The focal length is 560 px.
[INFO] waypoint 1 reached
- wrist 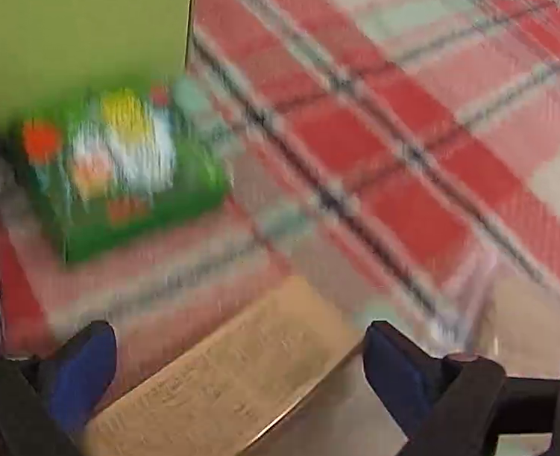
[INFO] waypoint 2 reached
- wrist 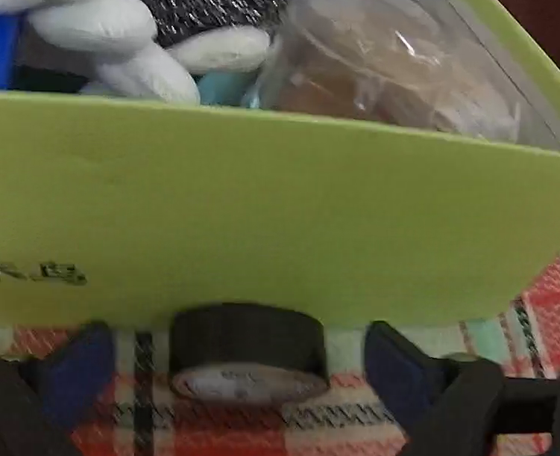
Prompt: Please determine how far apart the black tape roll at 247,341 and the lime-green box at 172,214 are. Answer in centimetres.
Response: 4.1 centimeters.

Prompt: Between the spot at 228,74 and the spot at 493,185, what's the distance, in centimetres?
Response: 7.8 centimeters.

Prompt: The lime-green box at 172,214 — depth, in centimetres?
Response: 12.0 centimeters.

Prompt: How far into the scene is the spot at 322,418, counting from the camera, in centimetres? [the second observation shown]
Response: 16.4 centimeters.

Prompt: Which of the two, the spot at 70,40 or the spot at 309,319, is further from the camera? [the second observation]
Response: The spot at 309,319.

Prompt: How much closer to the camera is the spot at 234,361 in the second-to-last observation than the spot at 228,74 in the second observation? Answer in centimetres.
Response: 2.2 centimeters.

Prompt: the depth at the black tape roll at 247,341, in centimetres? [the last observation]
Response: 14.0 centimeters.

